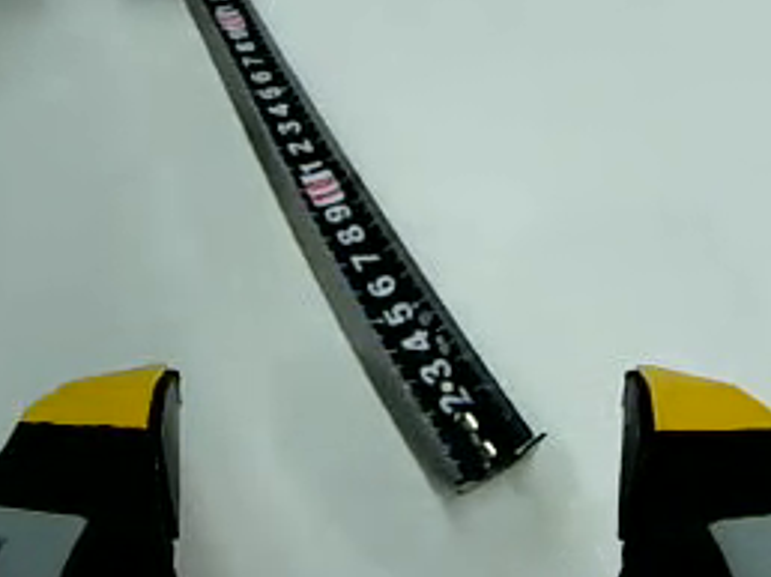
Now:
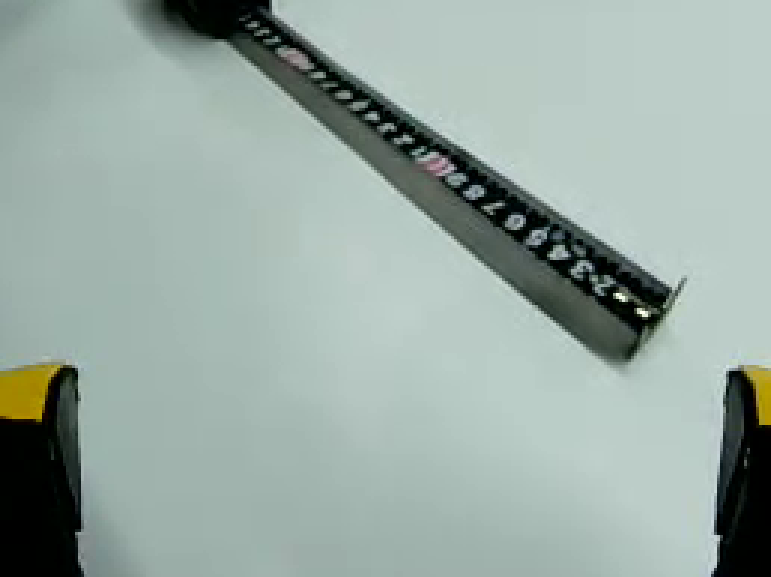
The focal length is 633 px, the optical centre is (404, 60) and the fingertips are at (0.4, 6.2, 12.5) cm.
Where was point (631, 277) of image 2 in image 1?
[491, 400]
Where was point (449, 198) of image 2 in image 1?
[318, 236]
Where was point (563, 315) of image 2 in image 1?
[402, 418]
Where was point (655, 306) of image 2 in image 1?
[508, 446]
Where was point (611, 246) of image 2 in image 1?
[477, 354]
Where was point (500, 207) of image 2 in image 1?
[372, 262]
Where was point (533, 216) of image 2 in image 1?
[406, 284]
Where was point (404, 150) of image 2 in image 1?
[294, 163]
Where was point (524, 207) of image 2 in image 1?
[400, 269]
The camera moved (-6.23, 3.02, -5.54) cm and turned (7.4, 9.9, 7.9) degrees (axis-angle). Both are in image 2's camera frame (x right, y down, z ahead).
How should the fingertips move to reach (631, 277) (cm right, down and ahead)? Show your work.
Match in image 1: (491, 400)
Lens distortion: large, but it mostly cancels out here
With the camera's turn undone = (491, 400) rotated by (-7.4, -9.9, -7.9) degrees = (439, 498)
Shift in y = 498 - 277 = 221 px
Pixels from centre = 498 - 60 = 438 px
Depth = (focal length * move down - pixels from centre * move ahead) / shift = (633 * 3.02 - 438 * (-5.54)) / 221 = (1911.66 - (-2426.52)) / 221 = 4338.18 / 221 = 19.6 cm
Right of the camera: about 7.7 cm
Down from the camera: about 7.3 cm
From the fingertips = (right, down, depth) - fingertips = (7.7, 7.3, 19.6) - (0.4, 6.2, 12.5) = (7.3, 1.1, 7.1) cm
Would the fingertips close on that exact spot? no
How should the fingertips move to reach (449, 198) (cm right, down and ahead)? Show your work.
Match in image 1: (318, 236)
Lens distortion: small
With the camera's turn undone = (318, 236) rotated by (-7.4, -9.9, -7.9) degrees = (230, 356)
Shift in x = 230 - 449 = -219 px
Pixels from centre = 230 - 404 = -174 px
Depth = (focal length * move right - pixels from centre * move ahead) / shift = (633 * (-6.23) - (-174) * (-5.54)) / (-219) = (-3943.59 - 963.96) / (-219) = -4907.55 / (-219) = 22.4 cm
Right of the camera = (x - centre x) * depth / focal length = (449 - 404) * 22.4 / 633 = 1.6 cm
Down from the camera = (y - centre y) * depth / focal length = (198 - 60) * 22.4 / 633 = 4.9 cm
From the fingertips = (right, down, depth) - fingertips = (1.6, 4.9, 22.4) - (0.4, 6.2, 12.5) = (1.2, -1.3, 9.9) cm
Would the fingertips close on that exact spot? no
